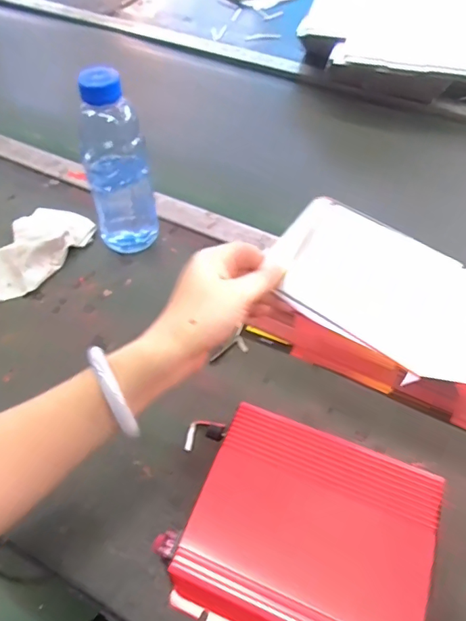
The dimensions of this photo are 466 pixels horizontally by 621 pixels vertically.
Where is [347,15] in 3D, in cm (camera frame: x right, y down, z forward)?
(19.1, -49.4, 81.0)

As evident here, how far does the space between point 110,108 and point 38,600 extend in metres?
0.970

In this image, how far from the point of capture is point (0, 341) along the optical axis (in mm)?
512

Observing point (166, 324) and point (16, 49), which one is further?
point (16, 49)

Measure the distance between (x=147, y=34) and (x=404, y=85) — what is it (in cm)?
50.2

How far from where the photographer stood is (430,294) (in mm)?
356

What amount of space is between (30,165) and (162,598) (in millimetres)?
589

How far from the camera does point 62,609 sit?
960 mm

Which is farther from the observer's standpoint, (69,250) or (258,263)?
(69,250)

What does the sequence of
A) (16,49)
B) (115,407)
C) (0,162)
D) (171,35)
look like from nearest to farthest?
(115,407) → (0,162) → (171,35) → (16,49)

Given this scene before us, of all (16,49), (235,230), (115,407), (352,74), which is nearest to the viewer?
(115,407)

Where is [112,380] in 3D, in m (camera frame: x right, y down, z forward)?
(-0.087, 0.051, 0.339)

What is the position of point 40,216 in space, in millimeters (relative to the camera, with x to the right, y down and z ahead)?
(-255, -124, 624)

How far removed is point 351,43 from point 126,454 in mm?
701

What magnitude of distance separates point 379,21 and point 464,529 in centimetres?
77.5

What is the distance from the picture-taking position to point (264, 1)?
3.353 ft

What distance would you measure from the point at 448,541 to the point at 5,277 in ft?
1.734

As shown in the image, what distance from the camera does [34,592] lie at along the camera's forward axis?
958 mm

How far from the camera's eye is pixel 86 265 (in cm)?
58.1

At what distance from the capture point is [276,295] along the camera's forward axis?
0.400 m

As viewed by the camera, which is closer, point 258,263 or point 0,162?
point 258,263

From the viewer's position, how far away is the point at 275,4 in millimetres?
1019

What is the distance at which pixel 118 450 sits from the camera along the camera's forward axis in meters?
0.467
